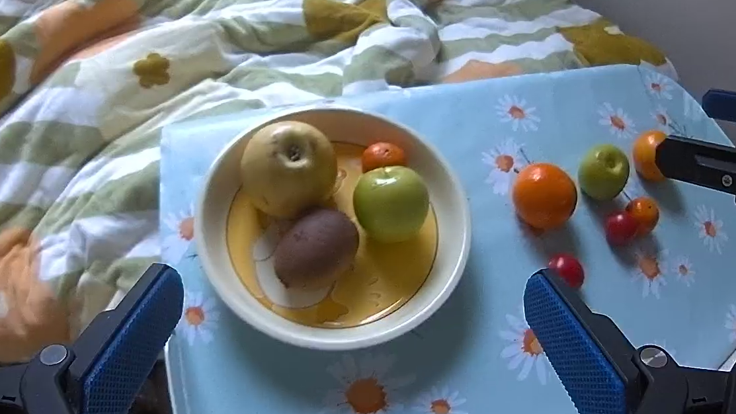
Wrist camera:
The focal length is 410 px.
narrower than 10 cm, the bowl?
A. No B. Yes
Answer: A.
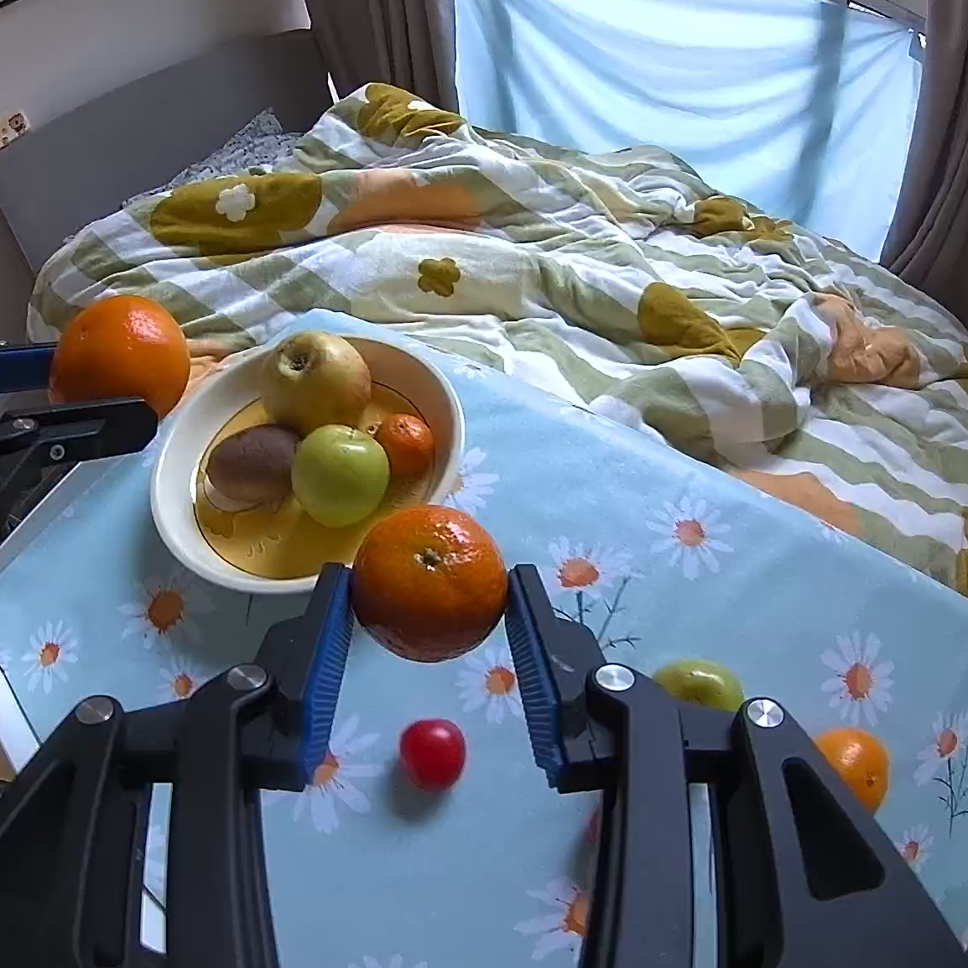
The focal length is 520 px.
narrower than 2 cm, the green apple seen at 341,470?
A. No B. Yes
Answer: A.
